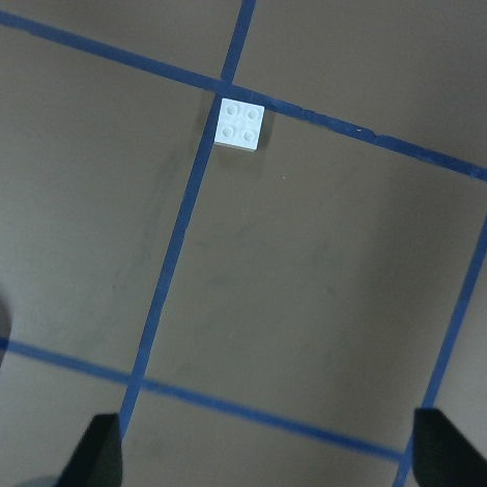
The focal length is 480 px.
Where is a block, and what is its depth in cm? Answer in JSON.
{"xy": [240, 118], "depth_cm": 35.5}
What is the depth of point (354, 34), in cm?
37.2
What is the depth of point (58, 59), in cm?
36.3
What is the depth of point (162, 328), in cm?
38.6
